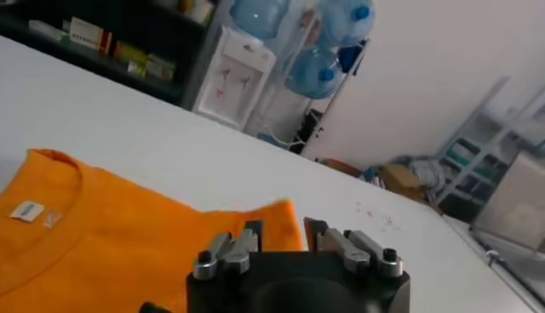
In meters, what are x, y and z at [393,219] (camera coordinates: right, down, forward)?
(0.256, 0.129, 0.602)

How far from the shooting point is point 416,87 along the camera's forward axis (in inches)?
82.21

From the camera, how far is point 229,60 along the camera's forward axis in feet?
4.541

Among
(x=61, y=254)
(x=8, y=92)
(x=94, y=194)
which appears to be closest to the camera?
(x=61, y=254)

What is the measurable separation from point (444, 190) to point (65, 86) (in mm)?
2614

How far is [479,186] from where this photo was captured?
247.3cm

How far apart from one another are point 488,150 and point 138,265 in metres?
2.637

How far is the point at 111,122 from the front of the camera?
0.391m

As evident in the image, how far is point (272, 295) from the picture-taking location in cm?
13.7

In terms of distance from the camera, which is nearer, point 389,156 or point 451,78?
point 451,78

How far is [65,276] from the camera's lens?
0.190 meters

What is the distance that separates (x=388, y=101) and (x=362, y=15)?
96.7cm

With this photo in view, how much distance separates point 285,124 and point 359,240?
189.3cm

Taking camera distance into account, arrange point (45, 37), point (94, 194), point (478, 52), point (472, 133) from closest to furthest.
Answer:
point (94, 194)
point (45, 37)
point (478, 52)
point (472, 133)

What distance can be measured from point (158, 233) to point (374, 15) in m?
1.500

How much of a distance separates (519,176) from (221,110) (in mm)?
1282

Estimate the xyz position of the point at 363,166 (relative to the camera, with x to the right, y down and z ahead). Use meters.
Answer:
(0.755, 0.061, 2.399)

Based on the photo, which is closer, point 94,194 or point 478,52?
point 94,194

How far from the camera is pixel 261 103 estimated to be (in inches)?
76.17

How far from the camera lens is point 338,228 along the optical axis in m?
0.455

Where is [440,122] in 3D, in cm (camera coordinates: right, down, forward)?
(137.0, -29.9, 229.7)

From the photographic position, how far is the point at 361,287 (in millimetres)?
147

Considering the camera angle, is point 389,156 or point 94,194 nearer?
point 94,194
